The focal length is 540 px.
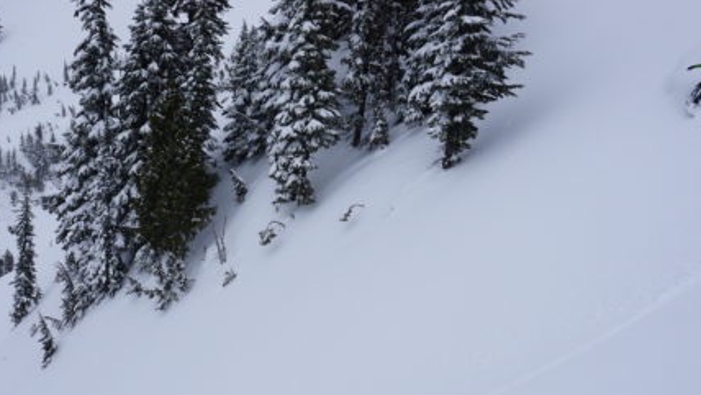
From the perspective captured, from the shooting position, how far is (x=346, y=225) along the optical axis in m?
20.6

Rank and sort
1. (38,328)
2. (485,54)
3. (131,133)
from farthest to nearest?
1. (38,328)
2. (131,133)
3. (485,54)

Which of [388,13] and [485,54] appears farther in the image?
[388,13]

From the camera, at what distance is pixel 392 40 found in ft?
81.9

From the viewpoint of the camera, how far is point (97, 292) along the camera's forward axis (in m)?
26.4

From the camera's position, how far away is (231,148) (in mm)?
29273

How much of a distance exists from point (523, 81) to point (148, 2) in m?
16.2

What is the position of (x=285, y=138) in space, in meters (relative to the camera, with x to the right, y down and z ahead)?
(-2.68, -2.37, 21.96)

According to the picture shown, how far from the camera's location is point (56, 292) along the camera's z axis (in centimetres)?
3243

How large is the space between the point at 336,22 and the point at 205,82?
22.3ft

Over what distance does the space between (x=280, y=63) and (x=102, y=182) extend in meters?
10.1

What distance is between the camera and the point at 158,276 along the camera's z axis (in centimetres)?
2286

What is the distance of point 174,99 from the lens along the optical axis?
2184cm

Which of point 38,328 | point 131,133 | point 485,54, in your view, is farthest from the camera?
point 38,328

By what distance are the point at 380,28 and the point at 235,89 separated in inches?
340

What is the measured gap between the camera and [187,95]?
949 inches

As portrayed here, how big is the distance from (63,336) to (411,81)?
2173 cm

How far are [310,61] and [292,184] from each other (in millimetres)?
4884

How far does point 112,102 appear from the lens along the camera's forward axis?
24.3 m

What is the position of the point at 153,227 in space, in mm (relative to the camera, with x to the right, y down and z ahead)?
(-8418, 1249, 22204)

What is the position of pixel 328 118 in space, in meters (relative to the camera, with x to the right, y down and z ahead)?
(-0.96, -3.13, 22.04)

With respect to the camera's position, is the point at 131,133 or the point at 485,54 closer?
the point at 485,54
